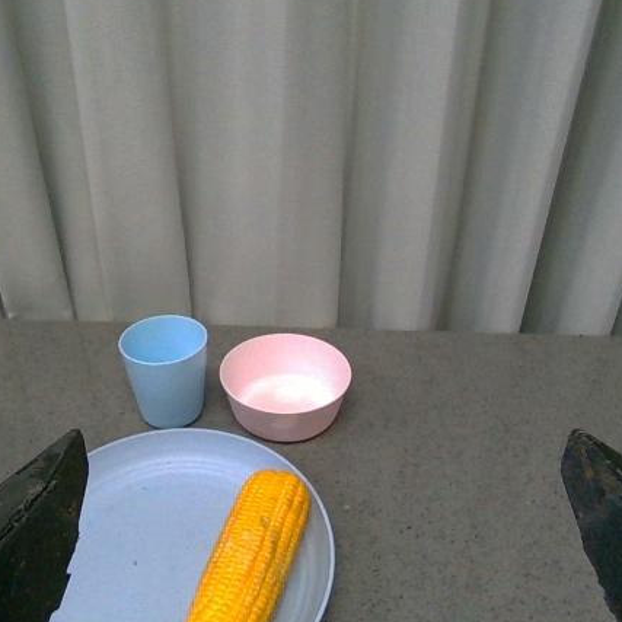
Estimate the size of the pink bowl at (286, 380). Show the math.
Physical size ≈ 11.4 cm
Edge pixels: (225, 388), (347, 388)
Size in the image = 347 - 225 = 122 px
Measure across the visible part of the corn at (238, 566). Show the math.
Physical size ≈ 4.8 cm
Edge pixels: (212, 555), (283, 585)
Size in the image = sqrt((283 - 212)^2 + (585 - 555)^2) = 77 px
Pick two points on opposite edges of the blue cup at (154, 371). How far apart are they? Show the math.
Physical size ≈ 6.6 cm
Edge pixels: (127, 371), (204, 371)
Size in the image = 204 - 127 = 77 px
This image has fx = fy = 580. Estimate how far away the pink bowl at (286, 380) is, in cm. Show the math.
Depth = focal length * physical size / size in the image = 580 * 11.4 / 122 = 54.2 cm
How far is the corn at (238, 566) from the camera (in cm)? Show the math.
Depth = focal length * physical size / size in the image = 580 * 4.8 / 77 = 36.2 cm
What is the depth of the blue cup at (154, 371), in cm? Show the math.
Depth = focal length * physical size / size in the image = 580 * 6.6 / 77 = 49.7 cm
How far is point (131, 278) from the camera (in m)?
0.661
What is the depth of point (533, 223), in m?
0.605
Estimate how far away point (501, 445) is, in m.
0.510
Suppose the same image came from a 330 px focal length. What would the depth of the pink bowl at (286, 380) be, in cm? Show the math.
Depth = focal length * physical size / size in the image = 330 * 11.4 / 122 = 30.8 cm
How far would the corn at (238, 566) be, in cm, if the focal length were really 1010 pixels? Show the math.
Depth = focal length * physical size / size in the image = 1010 * 4.8 / 77 = 63.0 cm
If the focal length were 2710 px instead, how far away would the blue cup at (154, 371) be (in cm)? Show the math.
Depth = focal length * physical size / size in the image = 2710 * 6.6 / 77 = 232.3 cm
